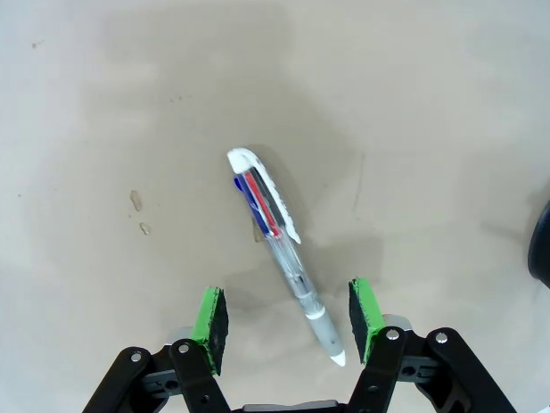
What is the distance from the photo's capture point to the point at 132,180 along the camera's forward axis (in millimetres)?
137

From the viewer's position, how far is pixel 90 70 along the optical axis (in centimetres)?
11.6

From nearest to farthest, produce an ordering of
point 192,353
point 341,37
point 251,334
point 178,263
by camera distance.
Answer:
point 192,353 → point 341,37 → point 178,263 → point 251,334

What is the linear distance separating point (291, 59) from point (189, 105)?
0.046m

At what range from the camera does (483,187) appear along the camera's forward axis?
152mm

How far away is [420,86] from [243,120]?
0.082m

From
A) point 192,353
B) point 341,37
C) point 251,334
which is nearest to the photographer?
point 192,353

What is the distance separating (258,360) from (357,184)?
121mm

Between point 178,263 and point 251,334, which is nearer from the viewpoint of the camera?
point 178,263

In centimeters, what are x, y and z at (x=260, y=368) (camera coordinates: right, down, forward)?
(-0.9, 10.2, 18.5)

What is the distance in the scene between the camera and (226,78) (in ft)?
0.408

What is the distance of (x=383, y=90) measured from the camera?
0.130 m

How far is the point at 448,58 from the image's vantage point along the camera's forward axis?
12.6 cm

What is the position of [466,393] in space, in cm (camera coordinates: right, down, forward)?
(5.4, 5.2, 6.8)

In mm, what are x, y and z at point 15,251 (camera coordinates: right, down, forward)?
(-152, 25, 144)

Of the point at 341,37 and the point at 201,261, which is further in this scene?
the point at 201,261

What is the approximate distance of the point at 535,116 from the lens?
13.8cm

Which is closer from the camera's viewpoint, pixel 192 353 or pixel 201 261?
pixel 192 353

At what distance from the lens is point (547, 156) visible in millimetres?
148

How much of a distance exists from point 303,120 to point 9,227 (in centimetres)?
16.9

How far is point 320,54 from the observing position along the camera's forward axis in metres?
0.123

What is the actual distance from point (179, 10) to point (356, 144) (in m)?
0.095

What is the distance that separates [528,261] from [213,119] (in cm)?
22.1
